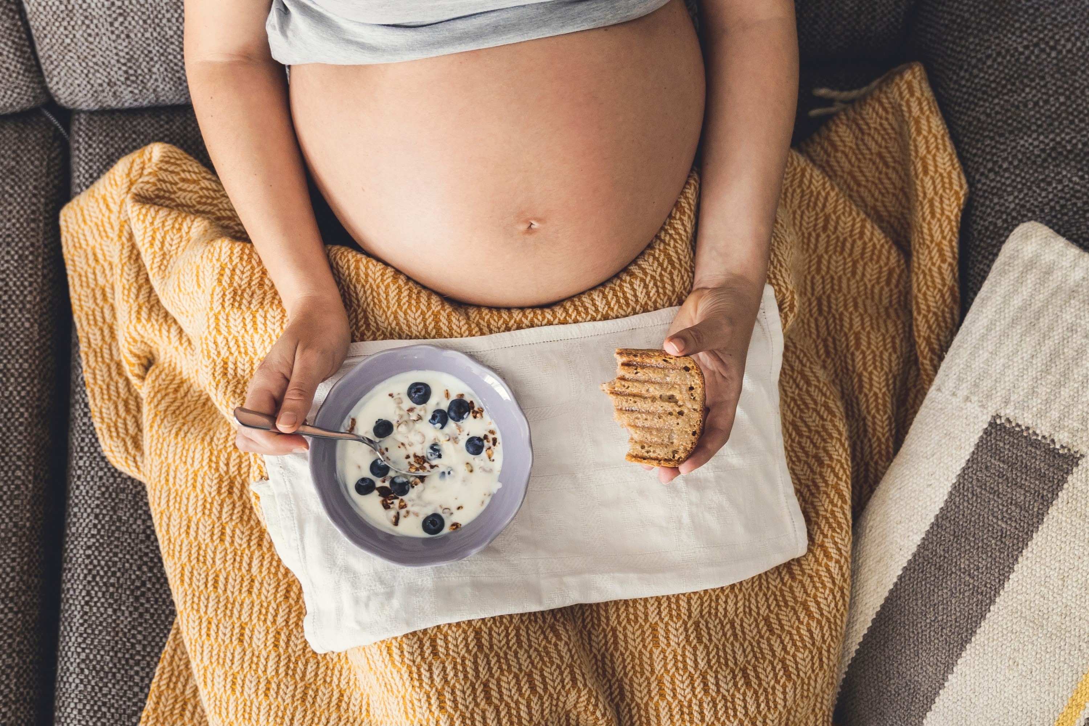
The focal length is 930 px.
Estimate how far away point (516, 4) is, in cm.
72.0
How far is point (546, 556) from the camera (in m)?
0.778
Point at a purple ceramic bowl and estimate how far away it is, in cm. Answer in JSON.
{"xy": [506, 476], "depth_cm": 75.7}
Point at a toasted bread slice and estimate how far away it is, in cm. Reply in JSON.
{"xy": [658, 404], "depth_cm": 71.3}
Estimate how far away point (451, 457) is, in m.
0.747
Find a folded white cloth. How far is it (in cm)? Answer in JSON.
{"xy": [566, 500], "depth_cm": 78.8}
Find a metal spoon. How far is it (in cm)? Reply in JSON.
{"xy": [315, 432], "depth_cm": 68.9}
